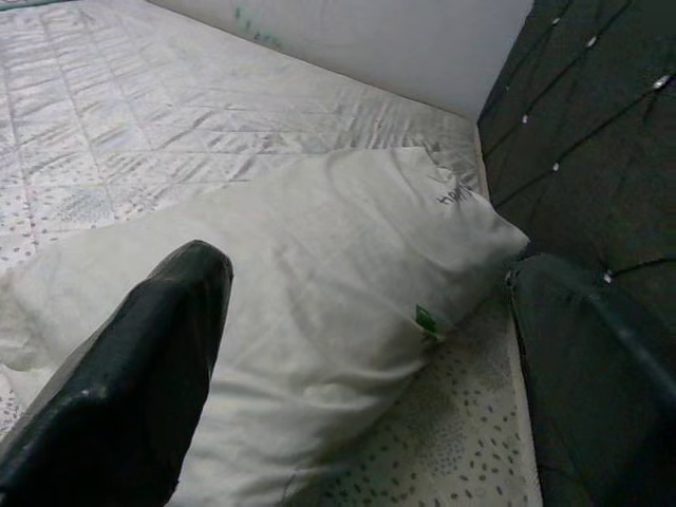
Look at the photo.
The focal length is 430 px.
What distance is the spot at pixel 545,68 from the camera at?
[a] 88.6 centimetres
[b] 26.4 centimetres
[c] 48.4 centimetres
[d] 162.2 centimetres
[a] 88.6 centimetres
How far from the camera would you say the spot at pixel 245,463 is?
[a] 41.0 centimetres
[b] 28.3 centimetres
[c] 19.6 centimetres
[b] 28.3 centimetres
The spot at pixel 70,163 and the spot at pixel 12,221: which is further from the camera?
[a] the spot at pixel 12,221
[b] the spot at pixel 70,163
[b] the spot at pixel 70,163
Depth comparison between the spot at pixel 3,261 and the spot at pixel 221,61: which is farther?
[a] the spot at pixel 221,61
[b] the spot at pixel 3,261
[a] the spot at pixel 221,61
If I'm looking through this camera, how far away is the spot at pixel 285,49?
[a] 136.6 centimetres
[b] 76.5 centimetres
[a] 136.6 centimetres
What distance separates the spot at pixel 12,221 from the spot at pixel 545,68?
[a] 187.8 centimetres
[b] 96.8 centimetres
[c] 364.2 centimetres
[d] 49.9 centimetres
[b] 96.8 centimetres
